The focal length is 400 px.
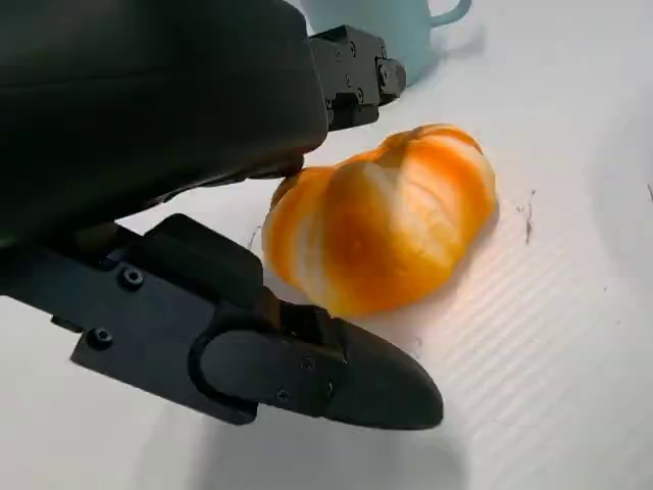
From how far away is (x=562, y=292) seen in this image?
0.528ft

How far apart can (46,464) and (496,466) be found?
213mm

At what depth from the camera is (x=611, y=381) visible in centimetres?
13.5

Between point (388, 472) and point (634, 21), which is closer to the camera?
point (388, 472)

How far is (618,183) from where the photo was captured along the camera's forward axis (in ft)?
0.604

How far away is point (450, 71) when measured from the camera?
304mm

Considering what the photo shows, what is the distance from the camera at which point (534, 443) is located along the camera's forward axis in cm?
13.1

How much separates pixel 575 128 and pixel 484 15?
0.595 feet

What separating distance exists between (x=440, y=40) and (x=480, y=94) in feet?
0.331

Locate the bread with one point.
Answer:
(383, 218)

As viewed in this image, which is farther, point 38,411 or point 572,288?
point 38,411

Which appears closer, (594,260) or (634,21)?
(594,260)

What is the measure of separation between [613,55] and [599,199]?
0.129 m

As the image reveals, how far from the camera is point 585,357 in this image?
0.142m

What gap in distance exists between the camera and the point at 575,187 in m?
0.192

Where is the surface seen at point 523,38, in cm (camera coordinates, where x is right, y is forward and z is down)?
(14.4, 29.8, -15.7)

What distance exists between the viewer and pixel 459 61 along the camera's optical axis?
1.009 ft

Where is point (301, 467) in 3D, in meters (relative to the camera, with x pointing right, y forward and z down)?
(-0.012, 0.154, 0.085)
